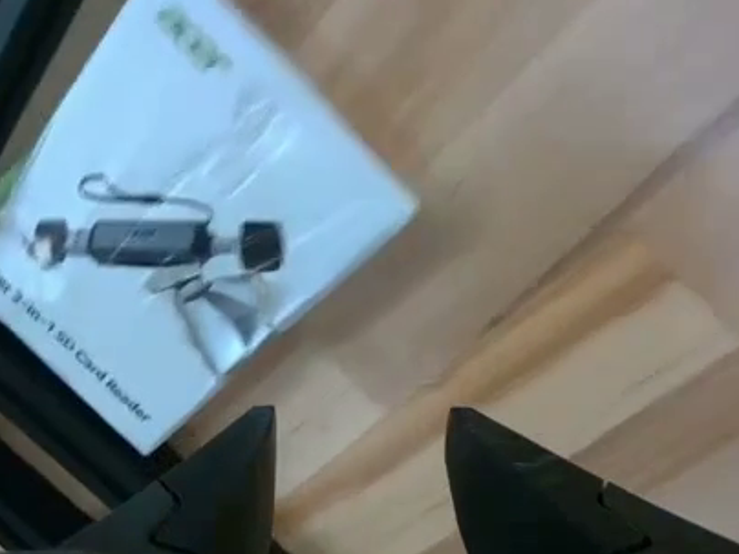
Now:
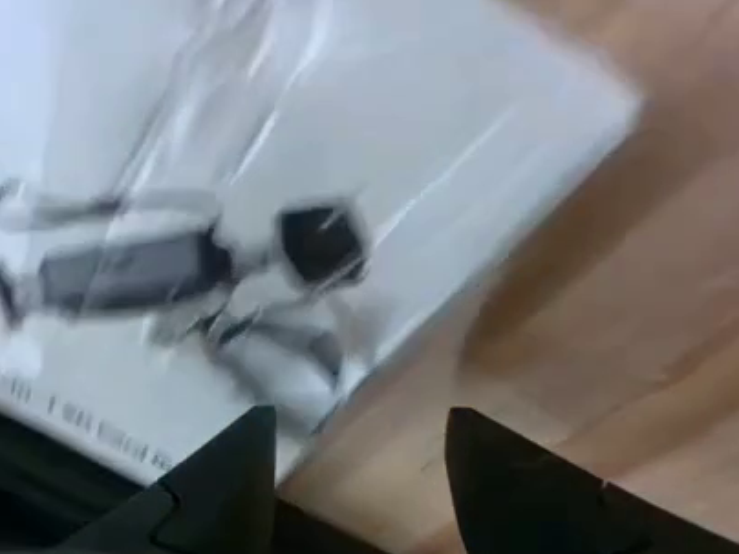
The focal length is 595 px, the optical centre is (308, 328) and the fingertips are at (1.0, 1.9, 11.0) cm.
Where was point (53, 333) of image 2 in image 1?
[78, 274]
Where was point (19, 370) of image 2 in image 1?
[40, 296]
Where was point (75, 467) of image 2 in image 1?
[43, 380]
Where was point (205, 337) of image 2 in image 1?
[177, 293]
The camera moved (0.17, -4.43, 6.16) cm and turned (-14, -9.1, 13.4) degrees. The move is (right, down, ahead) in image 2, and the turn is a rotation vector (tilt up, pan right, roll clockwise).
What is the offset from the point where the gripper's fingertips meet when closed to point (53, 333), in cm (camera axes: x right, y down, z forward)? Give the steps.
Match in image 1: (78, 274)
Lens distortion: small
With the camera's turn undone = (78, 274) rotated by (14, 9.1, -13.4) degrees = (151, 174)
Parallax in y = 174 - 333 = -159 px
Pixels from centre = 174 - 328 = -154 px
Depth = (focal length × move down - pixels from centre × move ahead) / parallax = (595 × (-4.43) - (-154) × 6.16) / (-159) = (-2635.85 - (-948.64)) / (-159) = -1687.21 / (-159) = 10.6 cm
Right of the camera = (x - centre x) × depth / focal length = (53 - 308) × 10.6 / 595 = -4.5 cm
Down from the camera = (y - centre y) × depth / focal length = (333 - 328) × 10.6 / 595 = 0.1 cm
Offset = (right, down, depth) - fingertips = (-4.5, 0.1, 10.6) - (1.0, 1.9, 11.0) = (-5.5, -1.8, -0.4) cm
If I closed now, would that point be between the fingertips? no
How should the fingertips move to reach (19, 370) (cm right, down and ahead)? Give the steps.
Match in image 1: (40, 296)
Lens distortion: small
With the camera's turn undone = (40, 296) rotated by (14, 9.1, -13.4) degrees = (123, 205)
Parallax in y = 205 - 370 = -165 px
Pixels from centre = 205 - 328 = -123 px
Depth = (focal length × move down - pixels from centre × move ahead) / parallax = (595 × (-4.43) - (-123) × 6.16) / (-165) = (-2635.85 - (-757.68)) / (-165) = -1878.17 / (-165) = 11.4 cm
Right of the camera = (x - centre x) × depth / focal length = (19 - 308) × 11.4 / 595 = -5.5 cm
Down from the camera = (y - centre y) × depth / focal length = (370 - 328) × 11.4 / 595 = 0.8 cm
Offset = (right, down, depth) - fingertips = (-5.5, 0.8, 11.4) - (1.0, 1.9, 11.0) = (-6.5, -1.1, 0.4) cm
If I closed now, would that point be between the fingertips? no
